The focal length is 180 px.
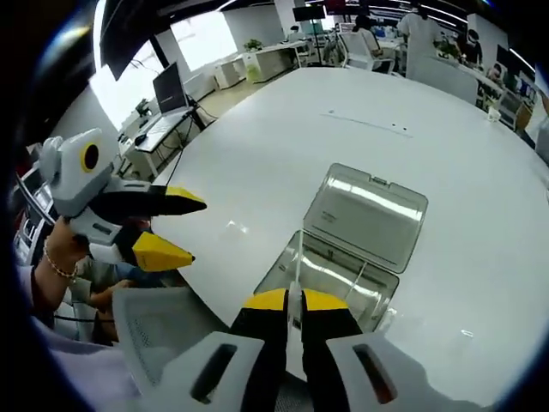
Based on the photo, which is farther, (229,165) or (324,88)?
(324,88)

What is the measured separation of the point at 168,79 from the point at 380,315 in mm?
1026

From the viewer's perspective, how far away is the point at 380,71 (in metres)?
1.411

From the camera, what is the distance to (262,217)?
34.4 centimetres

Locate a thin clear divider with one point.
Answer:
[295, 302]

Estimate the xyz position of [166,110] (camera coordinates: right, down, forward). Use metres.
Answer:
(-0.626, -0.507, 0.668)

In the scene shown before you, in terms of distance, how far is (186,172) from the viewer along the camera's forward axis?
513 millimetres

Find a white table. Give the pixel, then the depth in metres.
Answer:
(257, 146), 0.482 metres

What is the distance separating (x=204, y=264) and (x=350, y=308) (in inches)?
10.75

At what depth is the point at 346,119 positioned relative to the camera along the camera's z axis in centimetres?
46.7

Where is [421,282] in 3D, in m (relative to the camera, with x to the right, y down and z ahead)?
(0.207, 0.115, 0.207)

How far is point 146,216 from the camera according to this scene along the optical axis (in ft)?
0.514

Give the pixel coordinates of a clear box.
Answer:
[343, 257]

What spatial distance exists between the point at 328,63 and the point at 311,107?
418.7 cm

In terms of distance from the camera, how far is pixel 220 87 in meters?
3.604

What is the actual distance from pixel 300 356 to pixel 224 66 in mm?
4876

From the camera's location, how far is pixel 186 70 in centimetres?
285.8

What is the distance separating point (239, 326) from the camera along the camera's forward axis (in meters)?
0.062

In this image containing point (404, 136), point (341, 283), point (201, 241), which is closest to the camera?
point (341, 283)

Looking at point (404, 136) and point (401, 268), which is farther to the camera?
point (404, 136)
